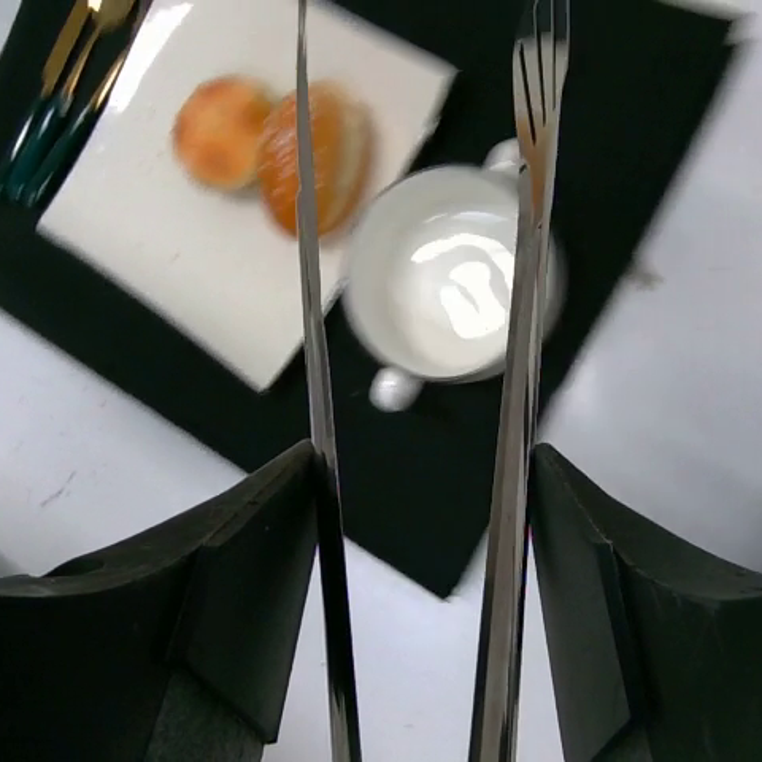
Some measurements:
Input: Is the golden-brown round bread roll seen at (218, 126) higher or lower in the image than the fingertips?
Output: higher
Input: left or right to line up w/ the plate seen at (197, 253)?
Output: left
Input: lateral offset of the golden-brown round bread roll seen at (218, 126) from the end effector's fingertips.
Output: left by 0.127 m
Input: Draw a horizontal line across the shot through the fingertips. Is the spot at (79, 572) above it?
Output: no
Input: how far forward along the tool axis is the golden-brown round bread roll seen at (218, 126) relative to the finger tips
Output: 0.252 m
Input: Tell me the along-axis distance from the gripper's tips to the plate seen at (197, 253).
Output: 0.231 m
